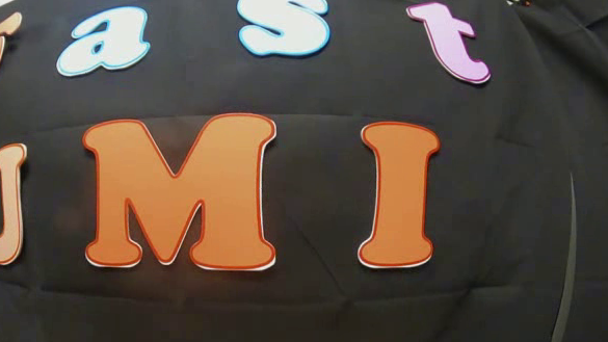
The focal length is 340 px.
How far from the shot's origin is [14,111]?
53.0 centimetres

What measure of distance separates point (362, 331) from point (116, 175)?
22.88 inches

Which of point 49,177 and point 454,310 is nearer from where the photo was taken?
point 49,177

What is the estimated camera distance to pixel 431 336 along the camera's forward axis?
639mm

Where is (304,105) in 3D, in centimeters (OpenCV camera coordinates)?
(0.5, -13.5, 60.4)

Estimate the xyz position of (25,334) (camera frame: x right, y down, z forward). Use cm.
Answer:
(-61.9, 38.9, 47.6)

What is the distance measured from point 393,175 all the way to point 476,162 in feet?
0.704

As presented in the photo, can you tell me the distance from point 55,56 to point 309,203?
0.653 m

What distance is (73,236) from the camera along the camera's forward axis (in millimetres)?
510

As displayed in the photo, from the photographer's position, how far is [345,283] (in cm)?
58.1

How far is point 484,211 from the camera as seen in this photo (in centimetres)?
64.5

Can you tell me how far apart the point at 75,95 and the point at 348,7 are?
1.994ft

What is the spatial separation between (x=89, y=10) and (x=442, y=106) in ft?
2.642

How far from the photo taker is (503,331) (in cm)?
64.4

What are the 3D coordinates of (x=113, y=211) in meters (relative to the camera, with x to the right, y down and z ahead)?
(-0.332, 0.070, 0.522)

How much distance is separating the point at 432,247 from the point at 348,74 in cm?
40.2

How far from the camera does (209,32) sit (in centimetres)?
61.2

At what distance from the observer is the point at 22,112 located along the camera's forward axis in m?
0.532

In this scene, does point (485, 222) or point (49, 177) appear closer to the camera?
point (49, 177)

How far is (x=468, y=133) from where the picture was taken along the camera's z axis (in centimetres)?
65.9
